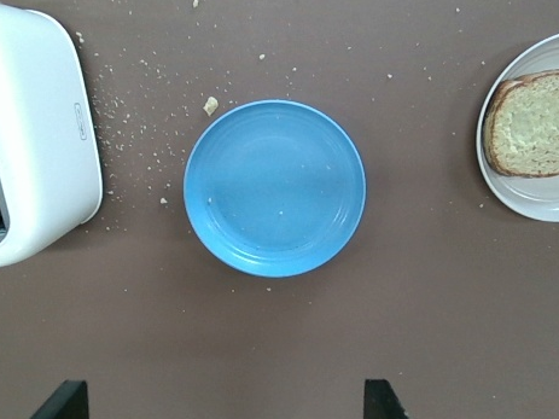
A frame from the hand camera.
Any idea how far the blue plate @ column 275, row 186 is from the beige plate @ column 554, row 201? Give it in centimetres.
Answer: 31.2 cm
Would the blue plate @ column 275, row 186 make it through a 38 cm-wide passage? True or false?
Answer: True
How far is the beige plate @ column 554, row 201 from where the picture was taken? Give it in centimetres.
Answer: 51.8 cm
